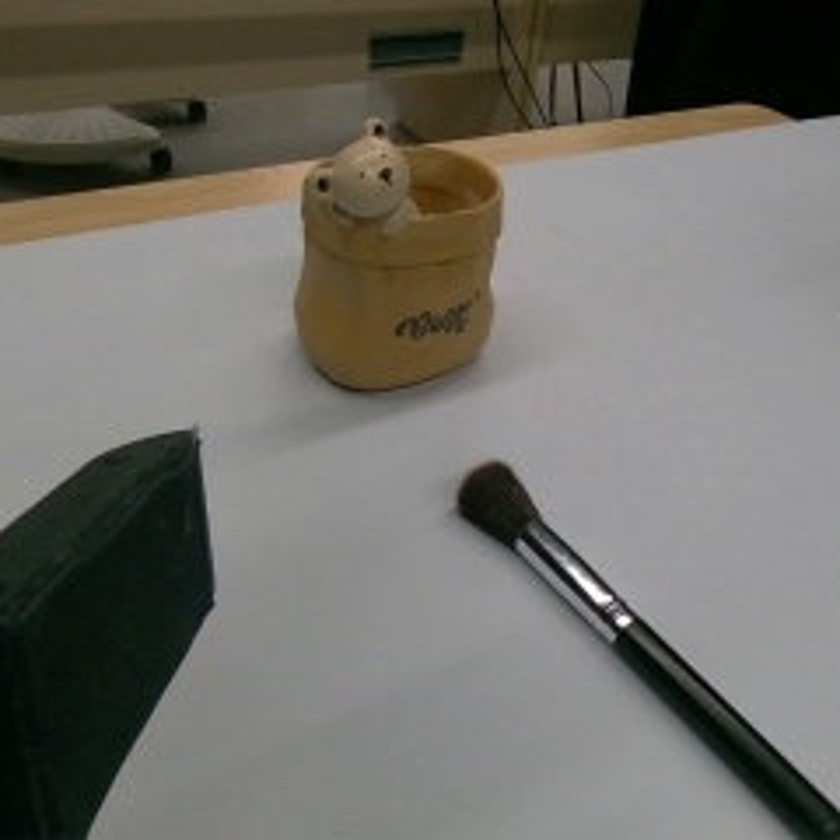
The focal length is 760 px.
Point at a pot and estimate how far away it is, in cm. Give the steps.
Position in the image: (400, 278)
Opposite edges: (305, 251), (490, 263)
Span in pixels = √((490 − 305)² + (263 − 251)²) = 185 px
Real span ≈ 7.2 cm
Depth = focal length × real span / span in pixels = 760 × 7.2 / 185 = 29.6 cm
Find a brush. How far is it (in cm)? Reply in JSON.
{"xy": [645, 659], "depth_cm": 22.1}
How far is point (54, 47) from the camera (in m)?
1.230
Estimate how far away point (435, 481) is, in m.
0.280
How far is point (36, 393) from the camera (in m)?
0.299
